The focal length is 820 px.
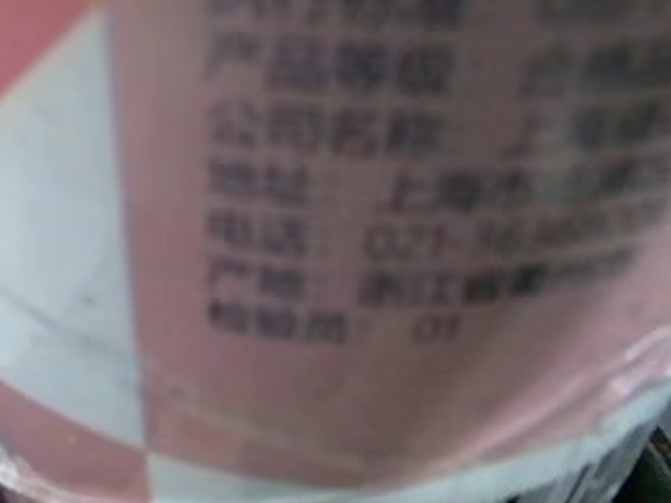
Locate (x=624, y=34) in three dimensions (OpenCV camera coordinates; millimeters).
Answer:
(15, -11, 45)

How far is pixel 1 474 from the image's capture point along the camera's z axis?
59mm

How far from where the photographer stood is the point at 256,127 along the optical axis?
0.146 feet

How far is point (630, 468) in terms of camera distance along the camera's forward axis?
6.7cm

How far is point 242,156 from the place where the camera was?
0.04m

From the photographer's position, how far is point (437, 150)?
0.05 m

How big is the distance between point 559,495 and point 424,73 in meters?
0.03

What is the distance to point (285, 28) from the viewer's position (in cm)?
4.2

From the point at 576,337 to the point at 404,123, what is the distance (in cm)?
2.1

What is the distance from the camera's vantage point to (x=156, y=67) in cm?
4.3

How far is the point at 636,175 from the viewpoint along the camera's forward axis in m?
0.05

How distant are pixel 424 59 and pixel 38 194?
0.078 feet

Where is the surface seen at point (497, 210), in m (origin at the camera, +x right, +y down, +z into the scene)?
(0.009, -0.002, 0.049)

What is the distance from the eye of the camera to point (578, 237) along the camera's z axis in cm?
5.2

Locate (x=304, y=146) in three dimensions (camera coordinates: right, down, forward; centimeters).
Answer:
(-0.2, -0.6, 4.5)

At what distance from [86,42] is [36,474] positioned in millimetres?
31
